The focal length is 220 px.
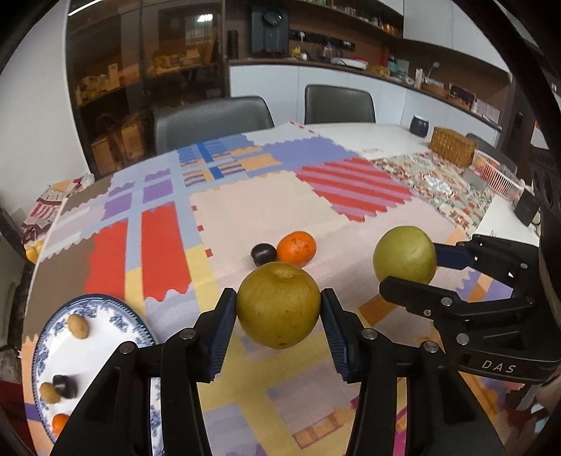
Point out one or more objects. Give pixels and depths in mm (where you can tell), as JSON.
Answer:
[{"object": "yellow-brown pear", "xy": [279, 305], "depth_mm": 97}, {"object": "white wire basket", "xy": [498, 174]}, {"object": "dark jar", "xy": [419, 125], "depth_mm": 695}, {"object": "blue-and-white plate", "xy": [116, 314], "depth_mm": 167}, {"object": "small dark fruit", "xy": [264, 253], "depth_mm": 218}, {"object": "wicker basket", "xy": [452, 146], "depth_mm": 520}]

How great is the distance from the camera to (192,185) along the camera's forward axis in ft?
1.18

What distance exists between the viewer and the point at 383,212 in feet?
1.01

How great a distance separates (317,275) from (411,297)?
0.402 ft

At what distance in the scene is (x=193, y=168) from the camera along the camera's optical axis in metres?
0.41

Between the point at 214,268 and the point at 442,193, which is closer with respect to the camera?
the point at 214,268

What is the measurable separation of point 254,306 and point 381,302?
0.16 m

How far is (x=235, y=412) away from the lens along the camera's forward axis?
12.7 centimetres

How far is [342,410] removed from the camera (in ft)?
0.42

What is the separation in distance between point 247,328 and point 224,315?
0.061ft

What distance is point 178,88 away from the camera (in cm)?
87.6

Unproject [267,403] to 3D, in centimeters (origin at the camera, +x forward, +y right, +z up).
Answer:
(13.5, -0.9, -13.1)

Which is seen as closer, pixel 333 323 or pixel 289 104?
pixel 333 323

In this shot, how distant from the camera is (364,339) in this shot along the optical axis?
0.233 ft

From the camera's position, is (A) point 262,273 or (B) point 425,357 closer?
(B) point 425,357

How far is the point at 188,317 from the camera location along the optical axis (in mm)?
187

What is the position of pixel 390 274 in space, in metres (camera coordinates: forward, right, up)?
(0.130, 0.076, -0.024)

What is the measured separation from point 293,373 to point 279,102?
121.2cm
